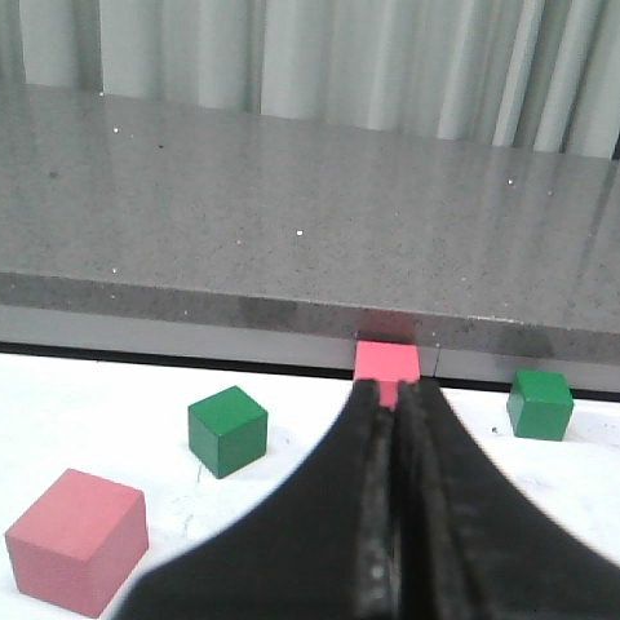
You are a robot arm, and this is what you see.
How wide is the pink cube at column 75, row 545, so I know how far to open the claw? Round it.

8 centimeters

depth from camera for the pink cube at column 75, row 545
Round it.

40 centimeters

